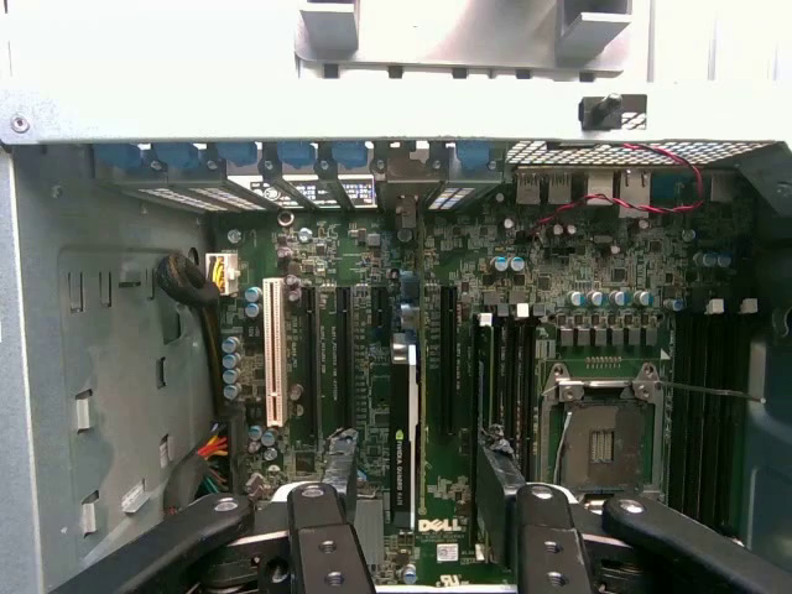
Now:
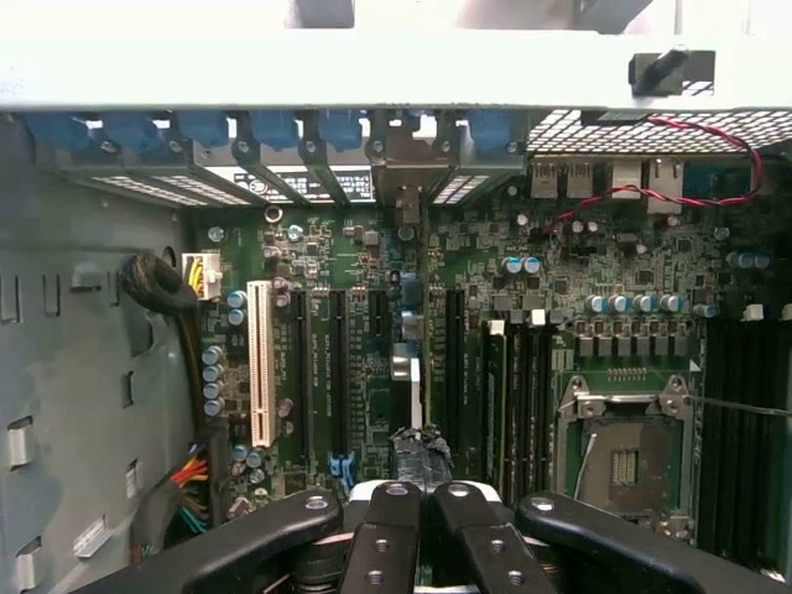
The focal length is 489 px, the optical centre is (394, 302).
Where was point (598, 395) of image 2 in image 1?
[577, 381]
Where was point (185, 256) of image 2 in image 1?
[208, 256]
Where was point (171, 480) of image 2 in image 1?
[197, 454]
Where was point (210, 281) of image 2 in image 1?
[230, 278]
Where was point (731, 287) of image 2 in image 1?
[698, 284]
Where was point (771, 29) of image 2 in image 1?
[733, 51]
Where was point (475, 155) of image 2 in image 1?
[462, 172]
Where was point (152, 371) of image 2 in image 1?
[180, 358]
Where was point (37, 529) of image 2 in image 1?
[96, 483]
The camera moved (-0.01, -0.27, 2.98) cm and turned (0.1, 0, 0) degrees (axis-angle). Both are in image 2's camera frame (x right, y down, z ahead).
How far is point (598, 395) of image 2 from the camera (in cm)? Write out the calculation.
In image 1: (577, 381)
Lens distortion: small
Corrected for the turn = (577, 381) rotated by (-0.1, 0, 0) degrees = (577, 382)
Shift in x = 577 - 598 = -21 px
Pixels from centre = 577 - 394 = 183 px
Depth = (focal length · move right - pixels from centre · move ahead) / shift = (489 · (-0.01) - 183 · 2.98) / (-21) = (-4.89 - 545.34) / (-21) = -550.23 / (-21) = 26.2 cm
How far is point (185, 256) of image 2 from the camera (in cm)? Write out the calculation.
In image 1: (208, 256)
Lens distortion: small
Corrected for the turn = (208, 256) rotated by (-0.1, 0, 0) degrees = (208, 257)
Shift in x = 208 - 185 = 23 px
Pixels from centre = 208 - 394 = -186 px
Depth = (focal length · move right - pixels from centre · move ahead) / shift = (489 · (-0.01) - (-186) · 2.98) / 23 = (-4.89 - (-554.28)) / 23 = 549.39 / 23 = 23.9 cm
